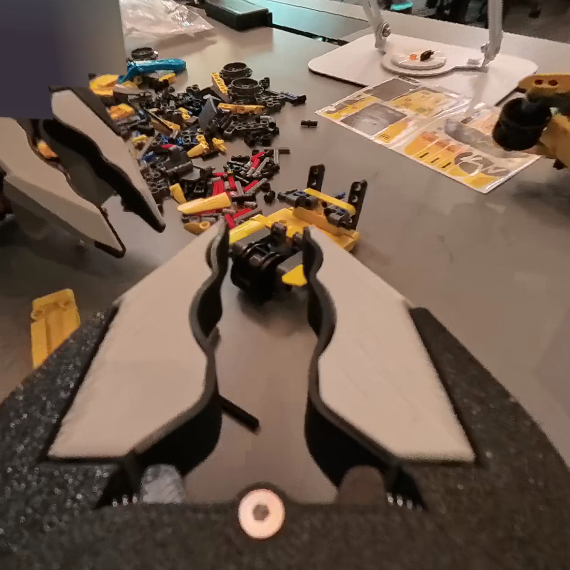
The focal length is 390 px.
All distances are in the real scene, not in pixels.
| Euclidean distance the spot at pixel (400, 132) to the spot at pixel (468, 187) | 93 mm |
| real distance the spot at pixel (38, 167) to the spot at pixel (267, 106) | 257 mm |
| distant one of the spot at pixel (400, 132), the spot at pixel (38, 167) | the spot at pixel (400, 132) |
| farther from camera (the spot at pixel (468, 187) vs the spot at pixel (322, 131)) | the spot at pixel (322, 131) |
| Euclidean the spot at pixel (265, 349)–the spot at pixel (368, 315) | 125 mm |
